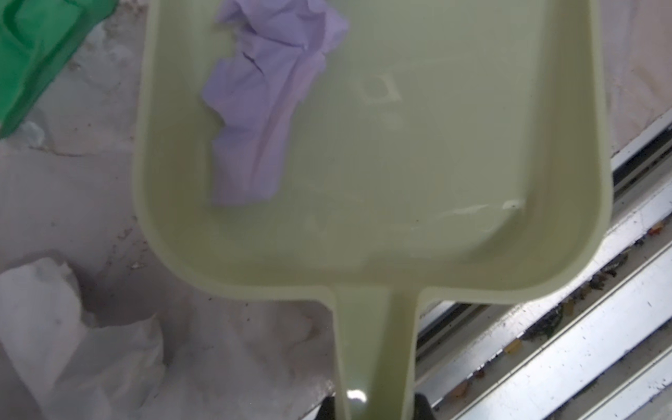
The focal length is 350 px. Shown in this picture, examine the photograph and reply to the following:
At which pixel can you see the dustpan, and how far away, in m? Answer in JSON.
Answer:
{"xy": [418, 134], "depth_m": 0.111}

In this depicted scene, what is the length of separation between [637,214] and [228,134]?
14.1cm

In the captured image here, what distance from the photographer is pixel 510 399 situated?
123 millimetres

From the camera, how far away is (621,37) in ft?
0.369

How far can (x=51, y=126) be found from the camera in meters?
0.136

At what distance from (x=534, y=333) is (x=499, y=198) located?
53 mm

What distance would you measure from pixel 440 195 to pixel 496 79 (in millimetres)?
40

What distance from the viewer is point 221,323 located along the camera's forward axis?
133 millimetres

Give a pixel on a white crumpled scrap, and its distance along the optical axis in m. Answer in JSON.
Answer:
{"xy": [61, 345], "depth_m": 0.115}

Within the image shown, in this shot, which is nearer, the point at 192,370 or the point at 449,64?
the point at 449,64

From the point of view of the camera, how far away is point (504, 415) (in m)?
0.124

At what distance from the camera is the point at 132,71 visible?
0.132 metres

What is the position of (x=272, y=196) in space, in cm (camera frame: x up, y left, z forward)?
(0.4, 1.9, 11.0)

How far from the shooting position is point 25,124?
13.7 centimetres

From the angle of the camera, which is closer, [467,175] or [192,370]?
[467,175]

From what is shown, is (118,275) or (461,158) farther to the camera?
(118,275)

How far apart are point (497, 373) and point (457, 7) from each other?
121mm

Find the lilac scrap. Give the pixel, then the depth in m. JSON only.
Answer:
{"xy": [278, 52], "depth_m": 0.112}

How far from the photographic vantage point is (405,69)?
0.114 m

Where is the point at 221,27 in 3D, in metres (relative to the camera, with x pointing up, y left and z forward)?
(0.053, 0.035, 0.116)
